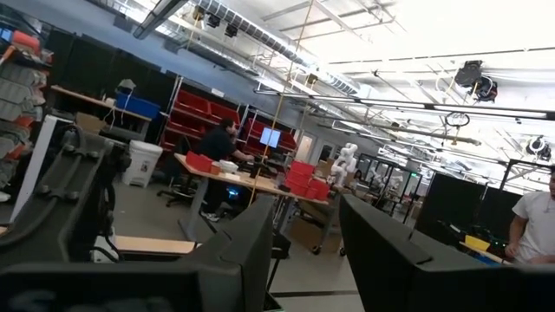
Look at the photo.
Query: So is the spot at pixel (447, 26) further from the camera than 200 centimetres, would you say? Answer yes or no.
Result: yes
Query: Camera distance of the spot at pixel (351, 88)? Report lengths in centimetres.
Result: 492.8 centimetres.
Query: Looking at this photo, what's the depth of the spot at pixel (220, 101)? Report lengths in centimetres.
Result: About 438.4 centimetres from the camera.
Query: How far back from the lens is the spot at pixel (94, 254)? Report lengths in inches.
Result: Close to 23.8 inches.
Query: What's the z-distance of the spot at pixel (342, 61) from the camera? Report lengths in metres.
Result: That's 4.511 metres.
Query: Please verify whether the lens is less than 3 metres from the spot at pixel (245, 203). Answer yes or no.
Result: no
